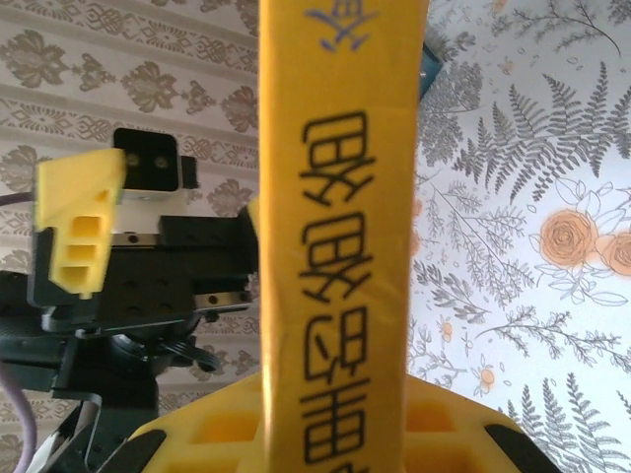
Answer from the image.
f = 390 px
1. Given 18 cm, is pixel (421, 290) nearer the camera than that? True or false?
False
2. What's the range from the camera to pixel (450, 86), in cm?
39.4 cm
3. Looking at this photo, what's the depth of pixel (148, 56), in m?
0.522 m
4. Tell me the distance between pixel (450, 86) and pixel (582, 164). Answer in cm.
17.5 cm
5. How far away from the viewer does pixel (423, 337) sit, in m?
0.394 m
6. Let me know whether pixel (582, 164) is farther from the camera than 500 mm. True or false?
False
